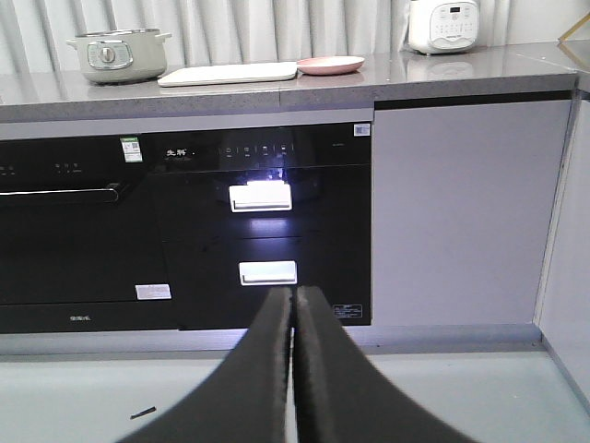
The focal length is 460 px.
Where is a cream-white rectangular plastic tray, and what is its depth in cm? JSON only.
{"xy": [265, 71], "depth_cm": 129.3}
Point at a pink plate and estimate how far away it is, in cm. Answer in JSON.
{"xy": [306, 65], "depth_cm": 132.1}
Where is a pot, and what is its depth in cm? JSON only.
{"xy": [125, 54], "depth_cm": 126.2}
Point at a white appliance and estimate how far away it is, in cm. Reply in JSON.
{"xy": [443, 27], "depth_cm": 139.3}
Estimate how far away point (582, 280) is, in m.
1.068
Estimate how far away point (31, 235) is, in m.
1.287
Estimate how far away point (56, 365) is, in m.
1.480
